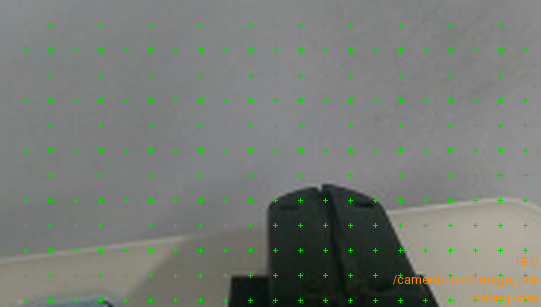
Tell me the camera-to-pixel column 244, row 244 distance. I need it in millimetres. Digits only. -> 107
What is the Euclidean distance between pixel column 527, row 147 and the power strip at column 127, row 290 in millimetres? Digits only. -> 102
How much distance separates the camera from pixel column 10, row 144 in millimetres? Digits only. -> 149
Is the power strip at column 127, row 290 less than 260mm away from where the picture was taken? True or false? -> true
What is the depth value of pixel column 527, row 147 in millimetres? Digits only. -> 155
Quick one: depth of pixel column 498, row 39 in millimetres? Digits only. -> 165
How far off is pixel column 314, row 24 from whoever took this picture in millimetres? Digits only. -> 163
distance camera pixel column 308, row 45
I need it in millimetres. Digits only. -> 161
